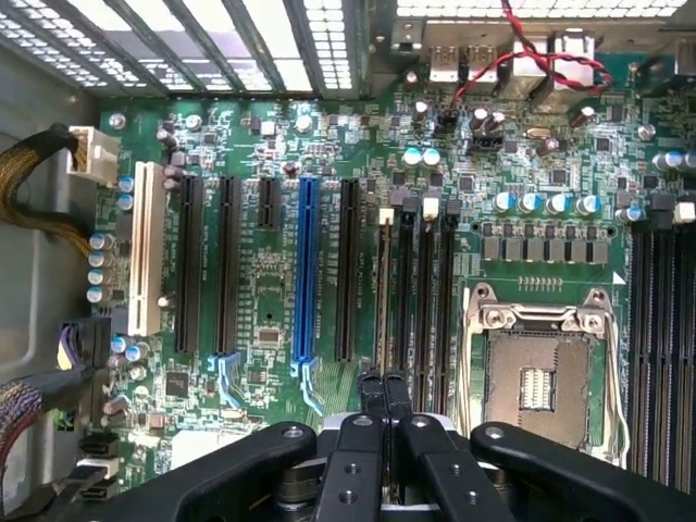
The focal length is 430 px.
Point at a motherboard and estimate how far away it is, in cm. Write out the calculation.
Pixel: (290, 247)
Edges: (92, 284), (632, 259)
Size in pixels = √((632 − 92)² + (284 − 259)²) = 541 px
Physical size ≈ 27.1 cm
Distance = focal length × physical size / size in pixels = 430 × 27.1 / 541 = 21.5 cm
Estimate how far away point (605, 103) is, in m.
0.212
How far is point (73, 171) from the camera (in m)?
0.202
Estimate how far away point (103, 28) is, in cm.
16.2
